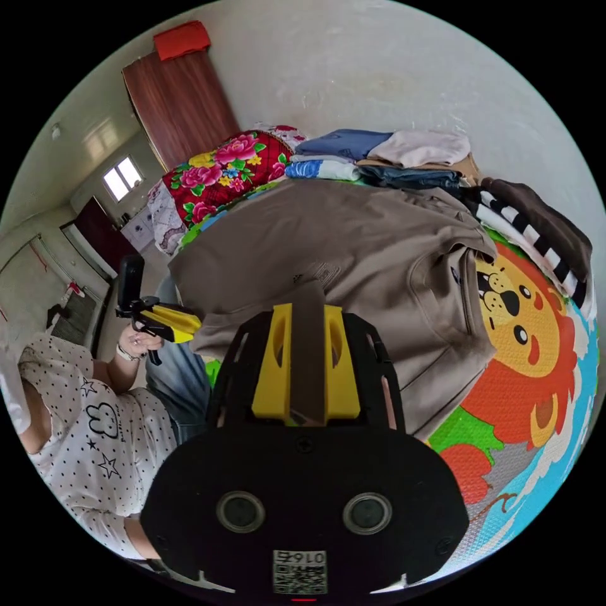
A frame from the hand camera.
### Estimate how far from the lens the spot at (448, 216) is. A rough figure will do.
304 mm

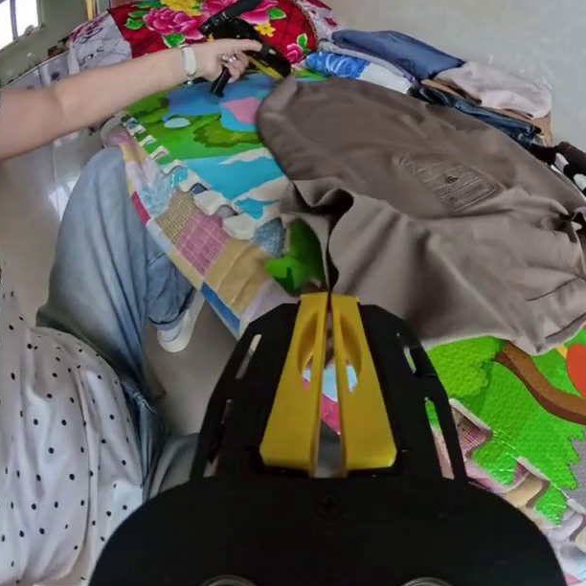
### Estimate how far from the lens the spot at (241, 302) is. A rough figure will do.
331 mm

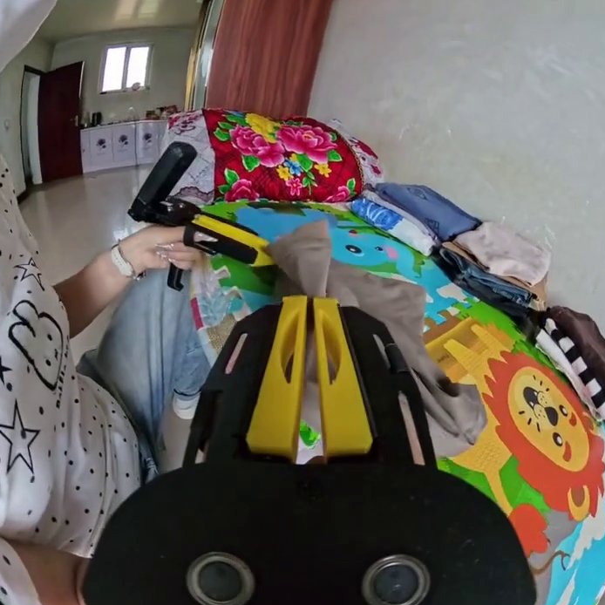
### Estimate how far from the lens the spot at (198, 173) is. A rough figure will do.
776 mm

